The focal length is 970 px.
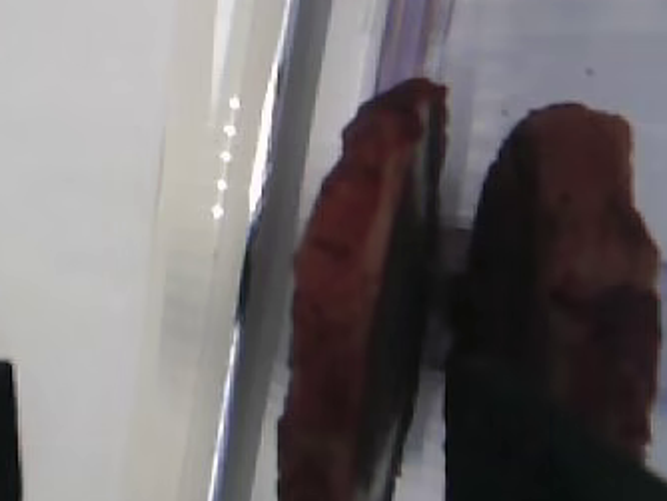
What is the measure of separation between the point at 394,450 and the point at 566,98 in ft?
0.300

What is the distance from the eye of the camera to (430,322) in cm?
22.9

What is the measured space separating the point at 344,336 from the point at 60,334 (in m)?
0.114

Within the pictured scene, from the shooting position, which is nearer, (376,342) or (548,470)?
(548,470)

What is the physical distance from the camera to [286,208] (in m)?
0.229

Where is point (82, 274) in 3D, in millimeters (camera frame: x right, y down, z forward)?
(-60, 6, 229)

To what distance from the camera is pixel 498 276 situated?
0.179 m

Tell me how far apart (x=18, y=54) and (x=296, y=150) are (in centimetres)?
6.9

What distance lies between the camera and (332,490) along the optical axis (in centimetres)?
14.5

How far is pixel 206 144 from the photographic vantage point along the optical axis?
0.225 meters

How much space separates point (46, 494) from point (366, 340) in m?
0.131

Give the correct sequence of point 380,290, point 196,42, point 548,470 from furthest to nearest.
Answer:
point 196,42 > point 380,290 > point 548,470

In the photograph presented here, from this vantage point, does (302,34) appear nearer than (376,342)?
No

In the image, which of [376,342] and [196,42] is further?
[196,42]

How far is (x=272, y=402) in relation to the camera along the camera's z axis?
0.775 ft

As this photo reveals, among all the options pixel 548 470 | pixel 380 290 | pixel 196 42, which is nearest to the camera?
pixel 548 470

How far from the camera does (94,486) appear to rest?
236mm

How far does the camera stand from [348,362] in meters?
0.139

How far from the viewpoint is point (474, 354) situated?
20.0 centimetres

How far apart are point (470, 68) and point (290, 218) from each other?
0.054 meters

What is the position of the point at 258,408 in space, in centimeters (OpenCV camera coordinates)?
(-1.8, 3.8, 23.6)

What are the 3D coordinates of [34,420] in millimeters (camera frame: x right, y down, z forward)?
(-73, 41, 233)

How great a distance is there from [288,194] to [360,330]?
3.70 inches
